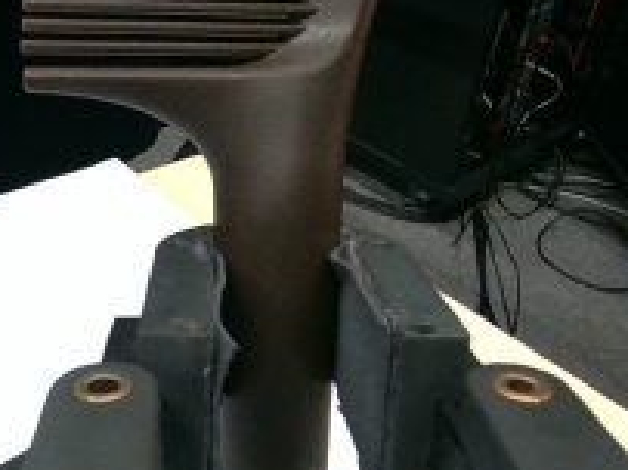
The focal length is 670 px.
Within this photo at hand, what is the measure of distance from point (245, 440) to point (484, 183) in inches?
65.23

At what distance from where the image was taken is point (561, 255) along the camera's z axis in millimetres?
1610

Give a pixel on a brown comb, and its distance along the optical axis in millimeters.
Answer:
[245, 106], 86 millimeters

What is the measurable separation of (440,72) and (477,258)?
16.71 inches

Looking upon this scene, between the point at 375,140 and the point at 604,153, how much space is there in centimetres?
55.4

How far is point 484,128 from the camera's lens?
1.694 metres

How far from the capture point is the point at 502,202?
1.777m

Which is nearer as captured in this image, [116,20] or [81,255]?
[116,20]

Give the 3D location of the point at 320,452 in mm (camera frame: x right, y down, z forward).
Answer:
(1, 33, 103)

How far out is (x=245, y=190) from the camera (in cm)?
9.0

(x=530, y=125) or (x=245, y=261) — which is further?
(x=530, y=125)

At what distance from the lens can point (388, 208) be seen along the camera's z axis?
1720mm

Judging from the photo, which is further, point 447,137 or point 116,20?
point 447,137

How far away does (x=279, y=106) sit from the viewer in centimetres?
8.7

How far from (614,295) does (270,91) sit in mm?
1562

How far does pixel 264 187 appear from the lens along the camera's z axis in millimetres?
89

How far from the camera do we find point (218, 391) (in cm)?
7.6

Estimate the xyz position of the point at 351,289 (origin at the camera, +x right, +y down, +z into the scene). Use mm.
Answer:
(4, 7, 89)
